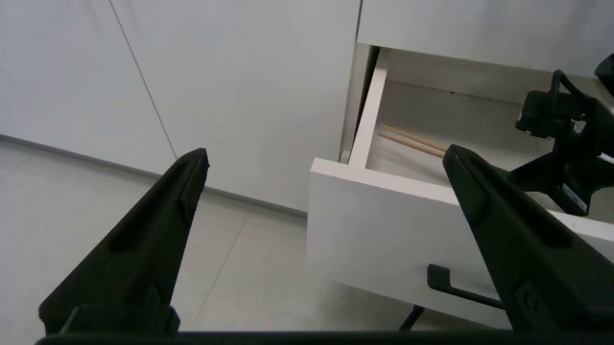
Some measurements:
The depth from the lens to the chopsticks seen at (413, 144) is 52.6 cm.
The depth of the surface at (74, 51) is 57.7 cm.
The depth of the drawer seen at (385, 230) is 31.0 cm.
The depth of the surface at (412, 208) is 27.7 cm.
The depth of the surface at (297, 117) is 53.3 cm.
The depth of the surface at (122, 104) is 64.0 cm.
